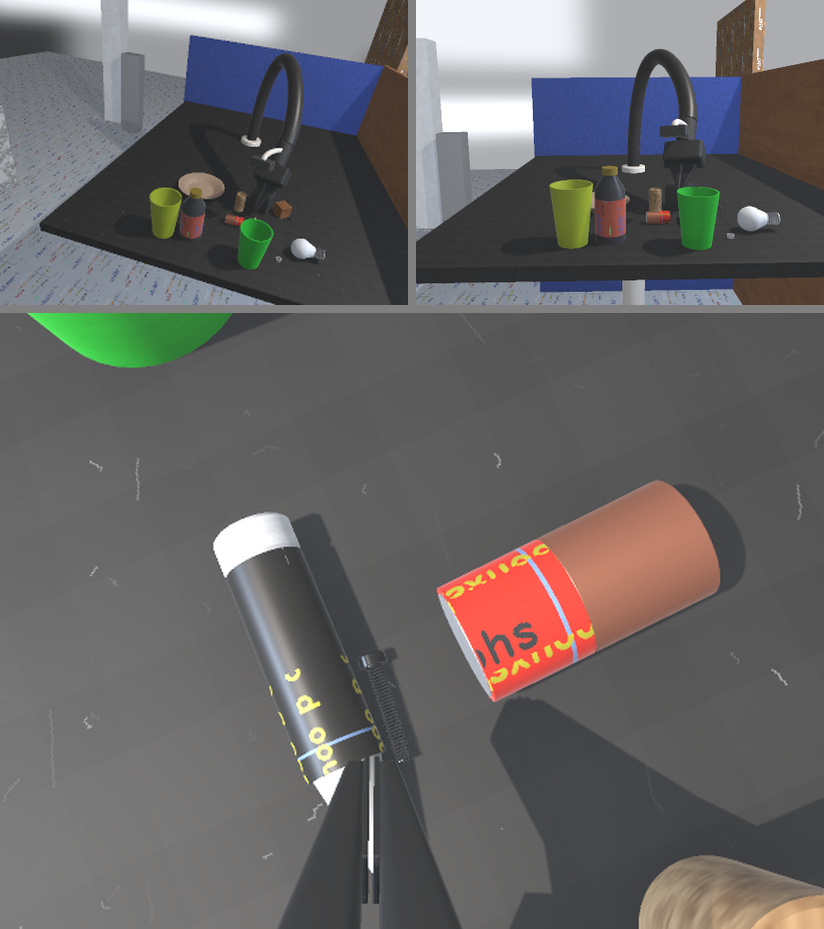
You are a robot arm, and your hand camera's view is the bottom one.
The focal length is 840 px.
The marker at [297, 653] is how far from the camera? 16.9cm
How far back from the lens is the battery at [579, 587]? 16.0cm
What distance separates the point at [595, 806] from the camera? 17.8cm
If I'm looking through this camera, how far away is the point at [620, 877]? 17.6cm
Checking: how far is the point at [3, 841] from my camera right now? 18.3cm
